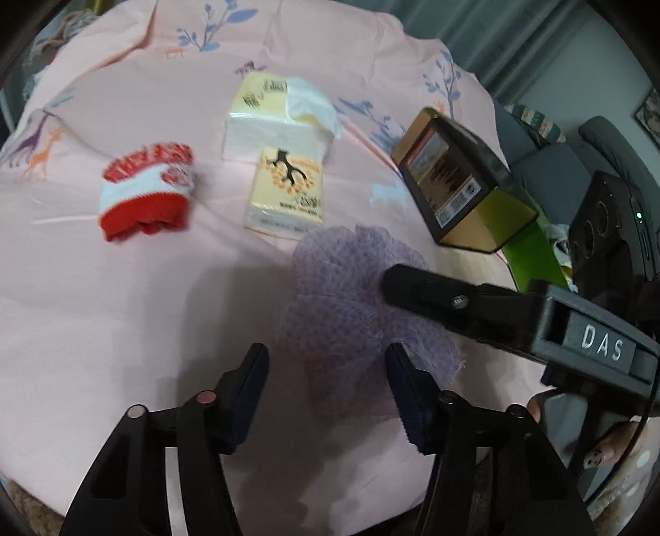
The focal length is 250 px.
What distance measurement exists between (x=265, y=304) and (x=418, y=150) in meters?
0.239

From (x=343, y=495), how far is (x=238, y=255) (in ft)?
0.511

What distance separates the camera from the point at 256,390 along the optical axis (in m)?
0.091

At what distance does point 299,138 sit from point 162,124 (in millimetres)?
150

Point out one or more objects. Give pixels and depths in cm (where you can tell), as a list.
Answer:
- pink printed cloth (103,313)
- rolled red-and-white sock (149,190): 10.8 cm
- large tissue pack (281,120): 16.6 cm
- lilac mesh bath pouf (347,289)

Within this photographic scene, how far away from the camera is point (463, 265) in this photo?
0.798 ft

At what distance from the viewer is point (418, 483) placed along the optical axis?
4.76 inches

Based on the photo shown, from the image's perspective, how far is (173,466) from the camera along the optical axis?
81 mm

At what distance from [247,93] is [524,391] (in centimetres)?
39.4

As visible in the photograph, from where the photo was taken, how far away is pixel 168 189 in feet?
0.372

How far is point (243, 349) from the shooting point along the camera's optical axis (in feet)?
0.412

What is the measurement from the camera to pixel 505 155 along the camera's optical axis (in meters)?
0.685

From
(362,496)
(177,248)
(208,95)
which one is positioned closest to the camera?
(362,496)

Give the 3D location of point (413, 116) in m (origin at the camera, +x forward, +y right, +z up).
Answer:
(0.444, 0.187, 0.360)

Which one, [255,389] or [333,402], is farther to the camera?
[333,402]

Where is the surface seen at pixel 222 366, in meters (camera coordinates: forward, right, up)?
(0.117, -0.053, -0.043)

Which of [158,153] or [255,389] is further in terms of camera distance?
[158,153]

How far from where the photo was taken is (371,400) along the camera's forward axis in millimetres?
118
